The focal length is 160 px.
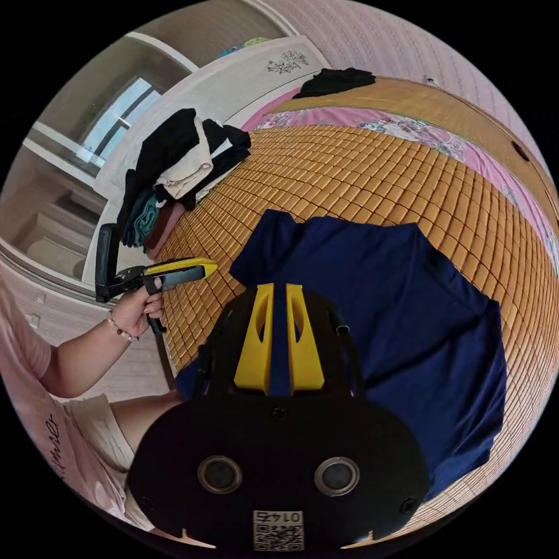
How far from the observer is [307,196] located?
310mm

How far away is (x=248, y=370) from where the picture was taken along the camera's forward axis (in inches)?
2.50

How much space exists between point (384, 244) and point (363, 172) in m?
0.186

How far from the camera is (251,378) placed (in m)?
0.060

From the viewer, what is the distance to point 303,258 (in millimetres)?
264

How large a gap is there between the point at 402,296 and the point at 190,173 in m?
0.580

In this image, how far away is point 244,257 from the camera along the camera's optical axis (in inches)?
12.87

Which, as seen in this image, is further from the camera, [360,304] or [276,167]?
[276,167]

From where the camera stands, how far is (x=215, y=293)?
0.339m

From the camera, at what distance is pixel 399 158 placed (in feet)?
0.784

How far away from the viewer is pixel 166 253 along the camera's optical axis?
21.78 inches

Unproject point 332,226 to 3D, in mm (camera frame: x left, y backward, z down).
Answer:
(-87, -257, -98)

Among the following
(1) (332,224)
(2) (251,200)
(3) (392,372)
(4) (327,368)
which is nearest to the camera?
(4) (327,368)

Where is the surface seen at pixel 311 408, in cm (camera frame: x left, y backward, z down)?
(-1.0, -4.5, 4.1)

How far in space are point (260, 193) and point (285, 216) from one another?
14.3cm

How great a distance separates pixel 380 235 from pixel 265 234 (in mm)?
209

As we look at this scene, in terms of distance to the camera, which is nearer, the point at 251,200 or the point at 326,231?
the point at 326,231

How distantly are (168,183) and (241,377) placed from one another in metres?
0.572

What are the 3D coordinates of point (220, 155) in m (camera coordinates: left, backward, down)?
(0.189, -0.402, -0.409)

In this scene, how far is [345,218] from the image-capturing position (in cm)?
26.1

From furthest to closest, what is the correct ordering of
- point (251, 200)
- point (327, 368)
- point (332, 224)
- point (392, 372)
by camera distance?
1. point (251, 200)
2. point (332, 224)
3. point (392, 372)
4. point (327, 368)

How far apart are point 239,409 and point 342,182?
1.236ft

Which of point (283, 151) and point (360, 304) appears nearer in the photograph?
point (360, 304)
